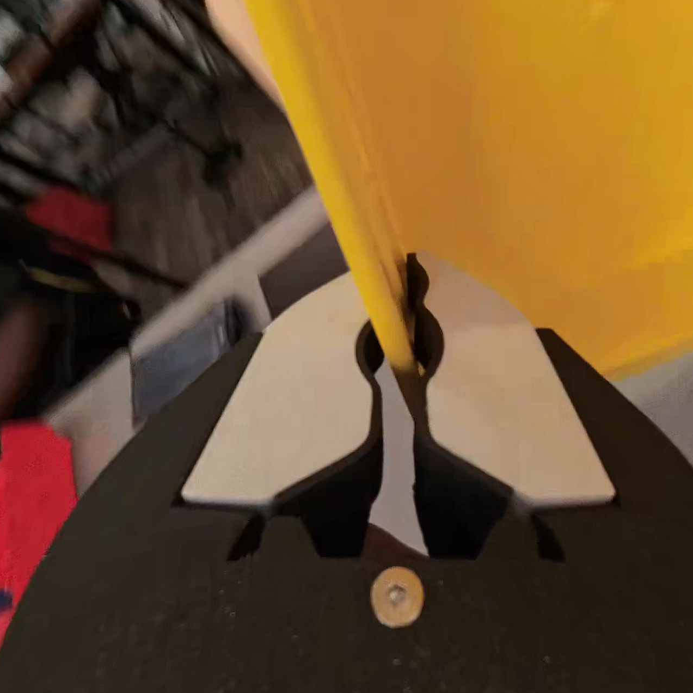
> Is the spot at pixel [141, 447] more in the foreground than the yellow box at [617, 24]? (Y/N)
Y
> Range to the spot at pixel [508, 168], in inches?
approximately 6.2 in
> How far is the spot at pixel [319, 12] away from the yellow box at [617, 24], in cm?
approximately 10.2 cm
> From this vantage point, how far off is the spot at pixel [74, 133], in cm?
approximately 301.5 cm
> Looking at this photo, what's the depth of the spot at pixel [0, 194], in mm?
approximately 2490 mm
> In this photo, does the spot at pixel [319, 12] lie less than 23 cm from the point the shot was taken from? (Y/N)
Y
